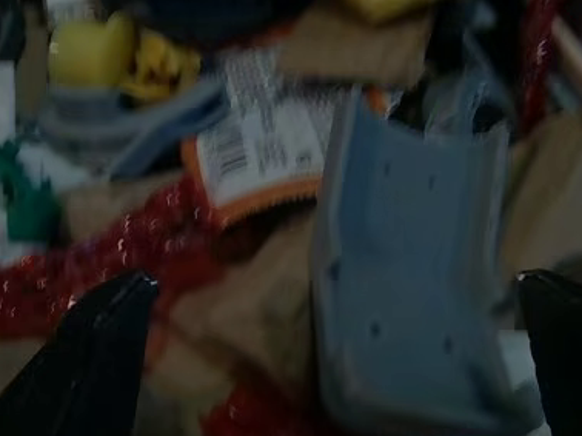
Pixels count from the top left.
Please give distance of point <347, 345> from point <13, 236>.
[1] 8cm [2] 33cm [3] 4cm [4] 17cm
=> [1]
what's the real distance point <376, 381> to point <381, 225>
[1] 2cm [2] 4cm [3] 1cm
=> [2]
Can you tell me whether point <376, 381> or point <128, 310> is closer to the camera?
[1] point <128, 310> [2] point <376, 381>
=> [1]
